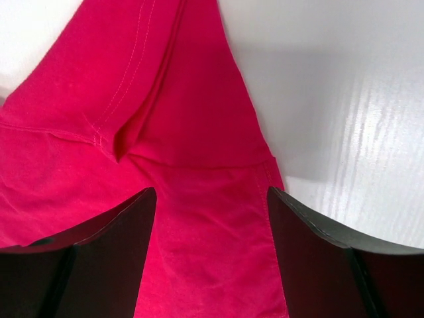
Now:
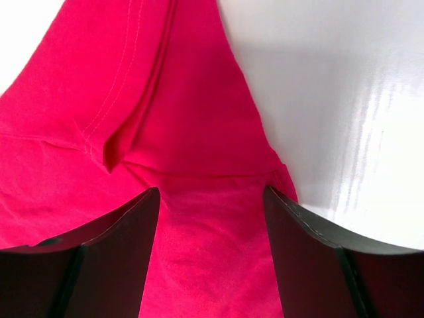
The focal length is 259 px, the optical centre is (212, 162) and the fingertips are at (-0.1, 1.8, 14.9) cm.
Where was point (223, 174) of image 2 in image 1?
[219, 165]
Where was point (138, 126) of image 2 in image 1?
[145, 119]
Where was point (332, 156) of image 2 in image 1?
[319, 147]
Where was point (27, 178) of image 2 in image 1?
[31, 171]
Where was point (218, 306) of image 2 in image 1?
[214, 291]
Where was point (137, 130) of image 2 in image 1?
[144, 123]
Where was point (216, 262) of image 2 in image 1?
[212, 249]
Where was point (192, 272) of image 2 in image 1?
[189, 260]
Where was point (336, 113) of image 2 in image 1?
[323, 108]
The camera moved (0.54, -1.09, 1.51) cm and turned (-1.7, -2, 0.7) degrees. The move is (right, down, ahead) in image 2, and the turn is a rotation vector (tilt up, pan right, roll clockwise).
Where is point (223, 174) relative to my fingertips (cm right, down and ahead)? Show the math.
In image 1: (219, 165)
Lens distortion: small
With the camera's turn undone = (219, 165) rotated by (1.7, 2, -0.7) degrees = (228, 157)
Parallax in y = 157 - 174 = -17 px
Pixels from centre = 157 - 162 = -5 px
Depth = (focal length × move down - pixels from centre × move ahead) / parallax = (259 × (-1.09) - (-5) × 1.51) / (-17) = (-282.31 - (-7.55)) / (-17) = -274.76 / (-17) = 16.2 cm
Right of the camera = (x - centre x) × depth / focal length = (223 - 212) × 16.2 / 259 = 0.7 cm
Down from the camera = (y - centre y) × depth / focal length = (174 - 162) × 16.2 / 259 = 0.8 cm
From the fingertips = (right, down, depth) - fingertips = (0.7, 0.8, 16.2) - (-0.1, 1.8, 14.9) = (0.8, -1.0, 1.3) cm
Between the fingers? no
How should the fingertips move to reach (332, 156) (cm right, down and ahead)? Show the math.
In image 1: (319, 147)
Lens distortion: small
With the camera's turn undone = (319, 147) rotated by (1.7, 2, -0.7) degrees = (330, 138)
Parallax in y = 138 - 156 = -18 px
Pixels from centre = 138 - 162 = -24 px
Depth = (focal length × move down - pixels from centre × move ahead) / parallax = (259 × (-1.09) - (-24) × 1.51) / (-18) = (-282.31 - (-36.24)) / (-18) = -246.07 / (-18) = 13.7 cm
Right of the camera = (x - centre x) × depth / focal length = (332 - 212) × 13.7 / 259 = 6.3 cm
Down from the camera = (y - centre y) × depth / focal length = (156 - 162) × 13.7 / 259 = -0.3 cm
From the fingertips = (right, down, depth) - fingertips = (6.3, -0.3, 13.7) - (-0.1, 1.8, 14.9) = (6.4, -2.1, -1.2) cm
Between the fingers? no
